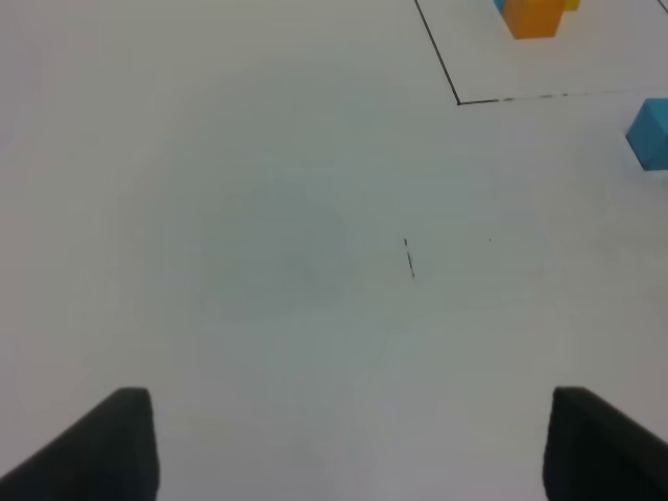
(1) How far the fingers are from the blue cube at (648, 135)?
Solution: Approximately 17.6 inches.
